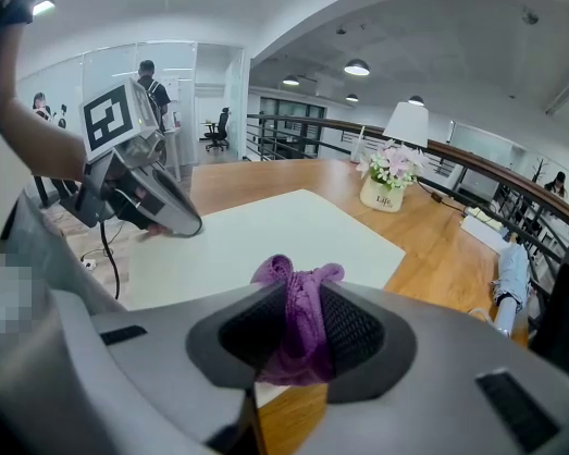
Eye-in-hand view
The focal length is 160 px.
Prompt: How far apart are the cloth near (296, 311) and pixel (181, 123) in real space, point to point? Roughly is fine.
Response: 147 inches

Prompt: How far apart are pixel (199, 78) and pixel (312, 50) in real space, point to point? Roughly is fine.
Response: 118 inches

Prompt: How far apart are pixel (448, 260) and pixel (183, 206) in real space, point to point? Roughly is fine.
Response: 20 inches

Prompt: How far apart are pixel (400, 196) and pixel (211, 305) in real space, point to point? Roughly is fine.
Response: 19 inches

